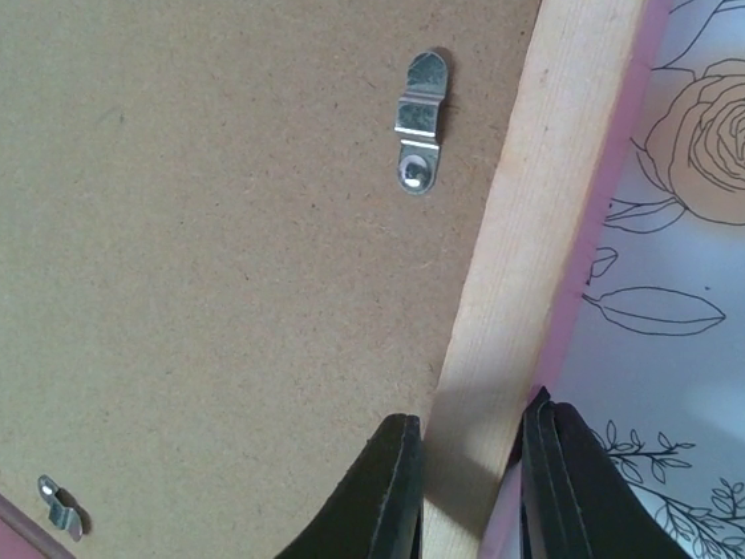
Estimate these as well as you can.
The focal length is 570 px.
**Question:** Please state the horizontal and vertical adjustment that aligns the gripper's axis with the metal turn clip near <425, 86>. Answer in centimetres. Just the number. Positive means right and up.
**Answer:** (-1.0, 5.1)

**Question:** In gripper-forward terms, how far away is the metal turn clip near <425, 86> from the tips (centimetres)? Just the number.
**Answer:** 4.4

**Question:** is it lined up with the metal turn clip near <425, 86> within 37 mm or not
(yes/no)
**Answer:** no

